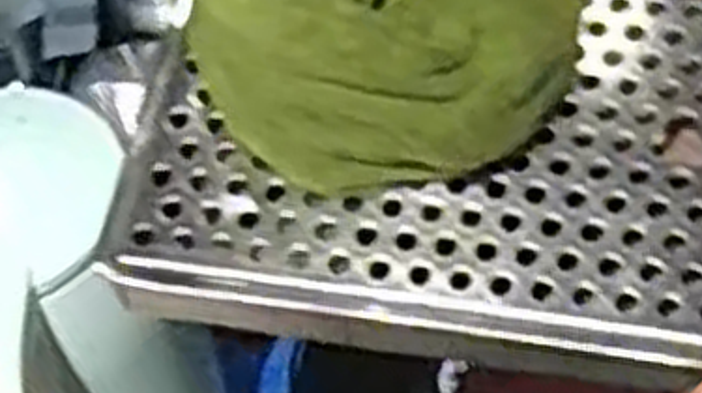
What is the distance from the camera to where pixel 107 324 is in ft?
2.22

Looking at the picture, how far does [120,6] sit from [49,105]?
0.584 ft

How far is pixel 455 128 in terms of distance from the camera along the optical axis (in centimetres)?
46.2

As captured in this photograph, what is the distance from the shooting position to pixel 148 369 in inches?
27.89

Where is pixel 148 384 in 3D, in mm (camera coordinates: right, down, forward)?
(-100, 93, 714)

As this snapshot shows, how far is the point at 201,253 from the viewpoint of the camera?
1.604 feet

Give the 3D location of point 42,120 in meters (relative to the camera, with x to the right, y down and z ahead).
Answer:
(-0.150, -0.037, 0.700)

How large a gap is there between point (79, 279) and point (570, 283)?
0.26 metres

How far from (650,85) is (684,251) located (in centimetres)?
6.7

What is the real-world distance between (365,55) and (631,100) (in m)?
0.11

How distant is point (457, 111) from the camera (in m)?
0.46

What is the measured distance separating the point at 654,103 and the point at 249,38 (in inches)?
5.81

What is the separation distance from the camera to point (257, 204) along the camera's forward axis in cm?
49.8

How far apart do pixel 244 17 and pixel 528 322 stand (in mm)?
138

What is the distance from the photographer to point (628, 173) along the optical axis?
0.49m

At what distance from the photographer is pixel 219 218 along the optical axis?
0.49m

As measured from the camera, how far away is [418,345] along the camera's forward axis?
0.48m

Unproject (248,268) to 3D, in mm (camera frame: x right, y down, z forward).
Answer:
(-35, 25, 488)
